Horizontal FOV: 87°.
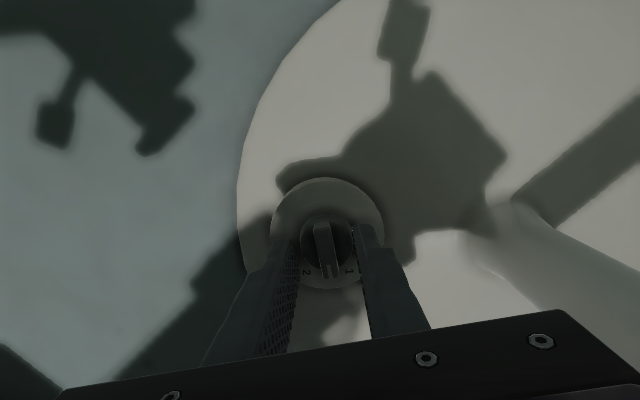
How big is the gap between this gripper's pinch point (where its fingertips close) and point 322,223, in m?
0.016

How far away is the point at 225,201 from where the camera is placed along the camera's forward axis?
9.38 inches

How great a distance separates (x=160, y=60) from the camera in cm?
21.7

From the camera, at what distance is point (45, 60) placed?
219mm

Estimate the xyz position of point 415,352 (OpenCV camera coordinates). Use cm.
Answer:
(1.8, 2.9, 6.5)

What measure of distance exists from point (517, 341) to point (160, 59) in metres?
0.239

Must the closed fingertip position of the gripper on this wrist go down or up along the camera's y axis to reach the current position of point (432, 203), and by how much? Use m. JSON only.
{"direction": "up", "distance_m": 0.026}

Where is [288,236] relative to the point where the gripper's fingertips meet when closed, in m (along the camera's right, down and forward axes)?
(-0.022, -0.006, 0.021)

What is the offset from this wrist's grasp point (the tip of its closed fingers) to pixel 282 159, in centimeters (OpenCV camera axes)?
(-2.7, -5.4, 2.7)

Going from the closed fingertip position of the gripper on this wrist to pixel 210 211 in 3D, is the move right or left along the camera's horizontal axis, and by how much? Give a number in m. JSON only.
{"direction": "left", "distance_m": 0.082}

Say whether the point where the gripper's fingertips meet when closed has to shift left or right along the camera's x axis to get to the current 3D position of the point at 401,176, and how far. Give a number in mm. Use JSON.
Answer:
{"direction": "right", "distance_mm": 45}

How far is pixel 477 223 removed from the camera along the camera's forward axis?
0.609ft

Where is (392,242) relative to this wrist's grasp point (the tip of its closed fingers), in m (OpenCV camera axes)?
(0.042, -0.002, 0.023)

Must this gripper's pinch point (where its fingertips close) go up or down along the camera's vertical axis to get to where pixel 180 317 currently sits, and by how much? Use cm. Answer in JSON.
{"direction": "down", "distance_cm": 6.3}

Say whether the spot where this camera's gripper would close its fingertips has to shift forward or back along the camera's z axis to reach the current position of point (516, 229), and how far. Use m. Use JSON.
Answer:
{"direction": "back", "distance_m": 0.021}

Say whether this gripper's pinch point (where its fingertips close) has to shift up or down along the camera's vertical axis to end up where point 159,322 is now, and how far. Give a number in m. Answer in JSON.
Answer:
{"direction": "down", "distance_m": 0.068}

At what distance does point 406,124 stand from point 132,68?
7.04 inches

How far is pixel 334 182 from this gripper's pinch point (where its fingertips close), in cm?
4.1

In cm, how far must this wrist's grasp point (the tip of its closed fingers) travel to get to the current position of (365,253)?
4.7

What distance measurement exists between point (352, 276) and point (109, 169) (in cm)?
18.3
